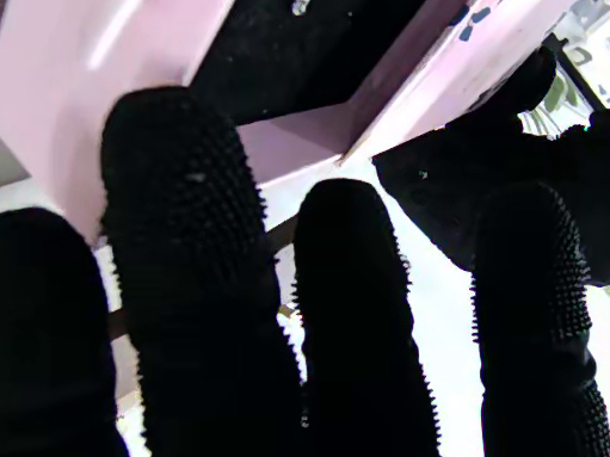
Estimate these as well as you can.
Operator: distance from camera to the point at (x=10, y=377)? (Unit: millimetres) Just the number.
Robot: 81
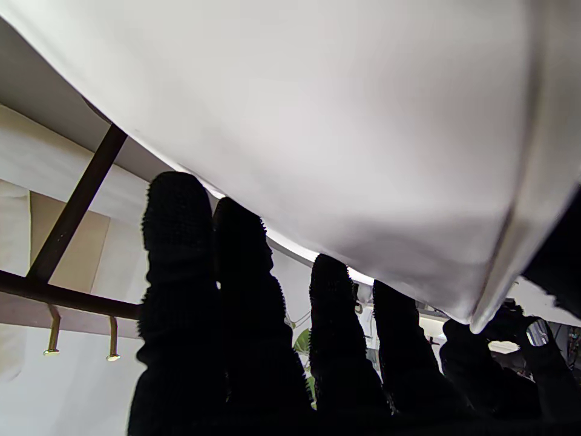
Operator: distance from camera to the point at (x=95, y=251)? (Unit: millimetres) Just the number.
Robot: 490
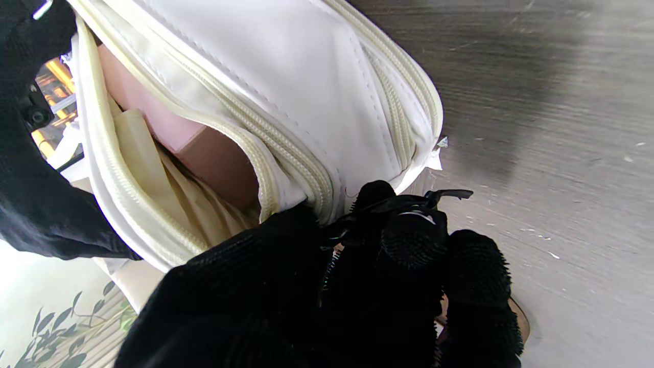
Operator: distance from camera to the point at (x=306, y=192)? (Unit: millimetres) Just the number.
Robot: 100
